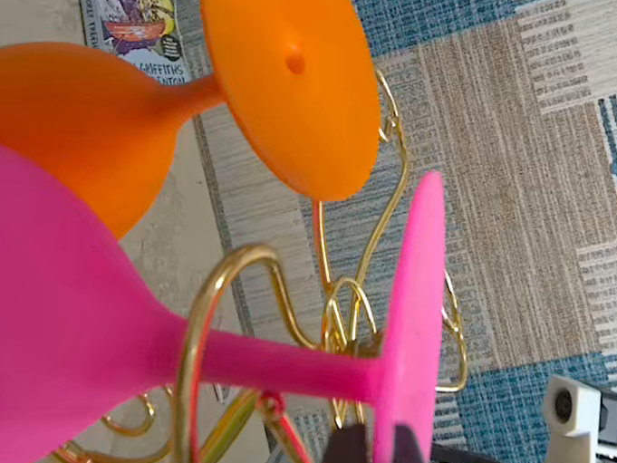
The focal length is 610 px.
is the camera less than 3 in away from the point at x=280, y=101
Answer yes or no. no
is the camera less than 8 in away from the point at x=614, y=438
Answer yes or no. no
is the camera less than 22 in away from the point at x=606, y=240
Answer yes or no. no
is the camera less than 19 in away from the point at x=550, y=319
Answer yes or no. no
is the camera less than 6 in away from the point at x=156, y=375
Answer yes or no. yes
